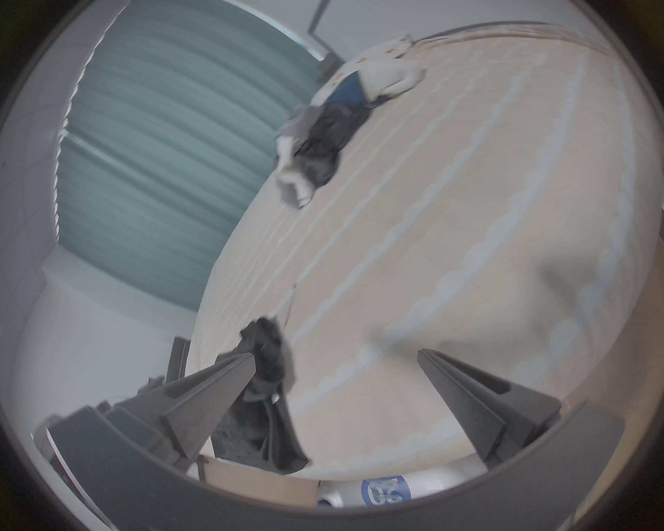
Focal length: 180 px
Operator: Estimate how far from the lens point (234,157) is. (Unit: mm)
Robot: Roughly 1269 millimeters.
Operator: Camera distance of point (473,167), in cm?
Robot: Roughly 13 centimeters.
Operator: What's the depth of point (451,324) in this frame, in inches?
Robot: Roughly 4 inches.
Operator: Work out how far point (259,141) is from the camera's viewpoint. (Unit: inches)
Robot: Roughly 49 inches.
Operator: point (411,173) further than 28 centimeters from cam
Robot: No.
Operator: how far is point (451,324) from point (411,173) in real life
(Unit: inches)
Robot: Roughly 7 inches.
